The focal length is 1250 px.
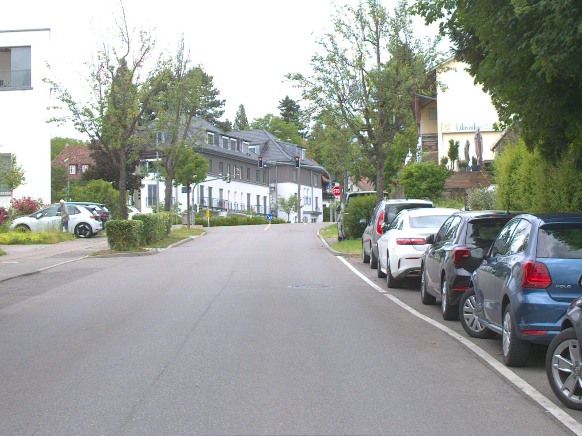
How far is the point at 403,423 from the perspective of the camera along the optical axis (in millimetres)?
8705

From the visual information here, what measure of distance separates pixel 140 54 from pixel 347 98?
6.77 meters

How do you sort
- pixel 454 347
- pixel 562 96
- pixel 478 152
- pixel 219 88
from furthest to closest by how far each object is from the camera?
1. pixel 478 152
2. pixel 219 88
3. pixel 562 96
4. pixel 454 347

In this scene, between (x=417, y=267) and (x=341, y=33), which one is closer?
(x=417, y=267)

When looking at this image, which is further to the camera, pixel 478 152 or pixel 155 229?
pixel 478 152

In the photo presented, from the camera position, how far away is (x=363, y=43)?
1579 inches

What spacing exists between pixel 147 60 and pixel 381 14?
767 cm

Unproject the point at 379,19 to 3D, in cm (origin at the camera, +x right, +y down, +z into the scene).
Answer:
(281, -629, 3961)

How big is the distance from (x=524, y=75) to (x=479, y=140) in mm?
44163

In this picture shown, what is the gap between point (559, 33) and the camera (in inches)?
627

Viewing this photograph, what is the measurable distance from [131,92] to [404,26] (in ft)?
28.4

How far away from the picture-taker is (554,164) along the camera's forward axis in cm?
2644

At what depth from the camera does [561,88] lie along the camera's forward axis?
60.6ft

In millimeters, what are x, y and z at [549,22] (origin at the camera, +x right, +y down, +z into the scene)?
(3515, -2641, 16926)

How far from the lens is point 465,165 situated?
231ft

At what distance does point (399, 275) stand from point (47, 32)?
2047 inches

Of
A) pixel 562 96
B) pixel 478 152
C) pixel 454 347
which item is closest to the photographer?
pixel 454 347

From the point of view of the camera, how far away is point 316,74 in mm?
39261

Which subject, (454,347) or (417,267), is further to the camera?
(417,267)

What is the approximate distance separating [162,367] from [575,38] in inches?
302

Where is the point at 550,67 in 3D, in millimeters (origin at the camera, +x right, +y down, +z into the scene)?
(3309, -1907, 15887)

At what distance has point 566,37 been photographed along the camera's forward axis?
1582 cm

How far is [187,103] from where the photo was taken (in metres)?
53.7
